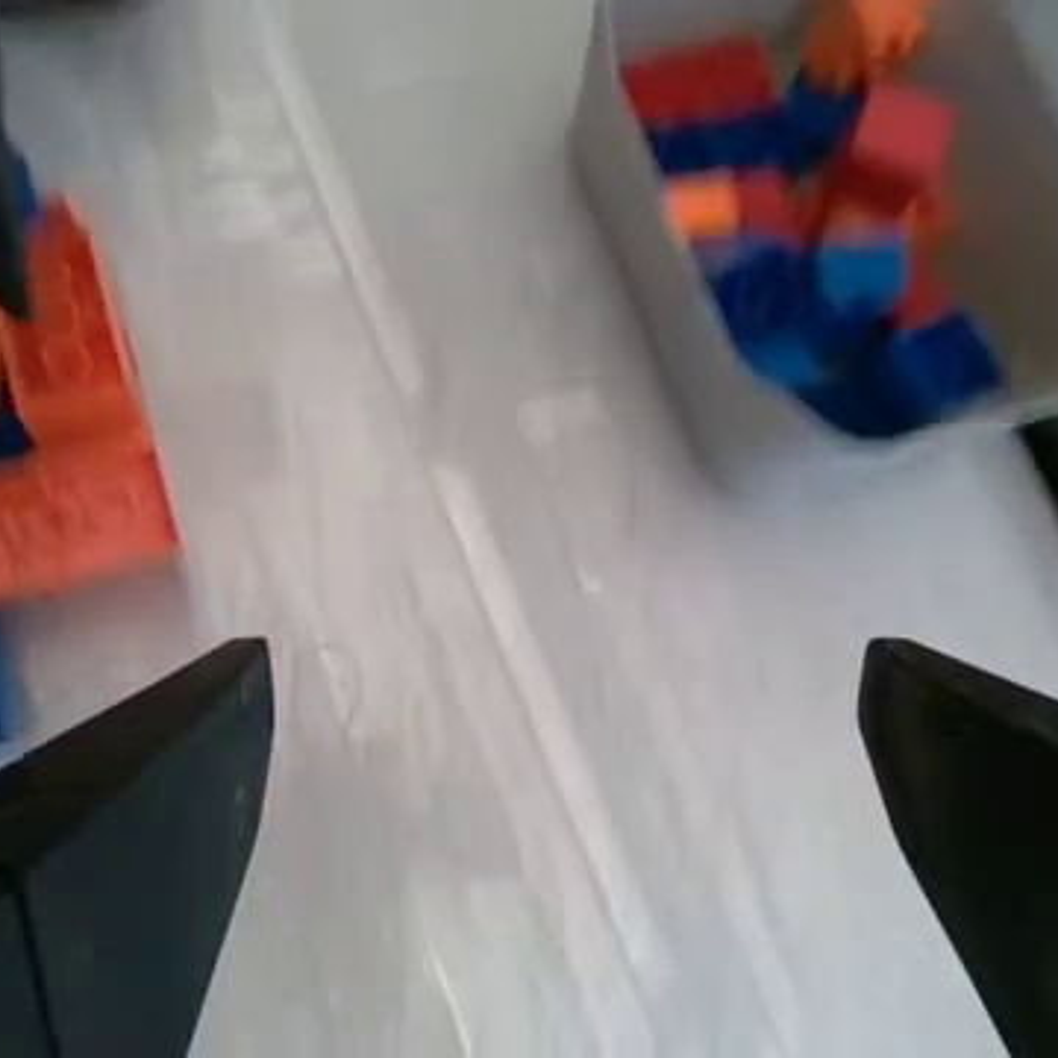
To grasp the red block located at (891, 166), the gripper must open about 3 centimetres.
